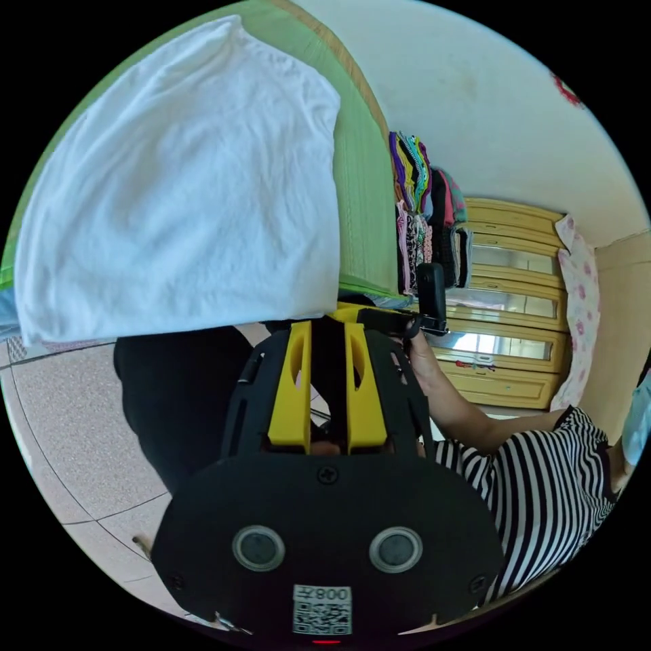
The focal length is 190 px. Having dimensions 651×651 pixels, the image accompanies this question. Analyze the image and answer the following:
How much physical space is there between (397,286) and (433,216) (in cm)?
83.8

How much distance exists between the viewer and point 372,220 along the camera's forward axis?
1.603 ft

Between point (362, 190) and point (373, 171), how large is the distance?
19.4cm

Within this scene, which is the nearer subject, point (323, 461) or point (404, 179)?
point (323, 461)

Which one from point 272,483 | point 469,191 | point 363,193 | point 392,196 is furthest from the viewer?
point 469,191

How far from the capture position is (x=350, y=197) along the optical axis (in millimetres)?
346

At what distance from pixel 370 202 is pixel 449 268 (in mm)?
1034

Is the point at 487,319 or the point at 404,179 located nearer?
the point at 404,179

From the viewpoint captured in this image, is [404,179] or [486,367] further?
[486,367]

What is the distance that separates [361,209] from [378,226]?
0.160 metres

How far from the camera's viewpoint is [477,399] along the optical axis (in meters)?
1.522

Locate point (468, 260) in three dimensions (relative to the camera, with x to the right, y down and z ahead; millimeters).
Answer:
(1024, -521, 1110)

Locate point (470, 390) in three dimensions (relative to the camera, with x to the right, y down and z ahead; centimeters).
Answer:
(142.7, 58.9, 155.1)

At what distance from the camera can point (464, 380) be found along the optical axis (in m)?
1.574

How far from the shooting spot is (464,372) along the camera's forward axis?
156.7cm

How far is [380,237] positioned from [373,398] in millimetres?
615

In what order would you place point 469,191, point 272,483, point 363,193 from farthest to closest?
1. point 469,191
2. point 363,193
3. point 272,483

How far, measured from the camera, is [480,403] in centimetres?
150.6

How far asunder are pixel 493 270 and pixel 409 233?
1.220 meters

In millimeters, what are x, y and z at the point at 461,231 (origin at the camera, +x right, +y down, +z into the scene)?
(987, -741, 1096)

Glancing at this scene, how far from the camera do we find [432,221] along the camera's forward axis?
3.909ft

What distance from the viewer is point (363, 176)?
0.407 meters

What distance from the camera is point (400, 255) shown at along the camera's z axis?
0.879 m
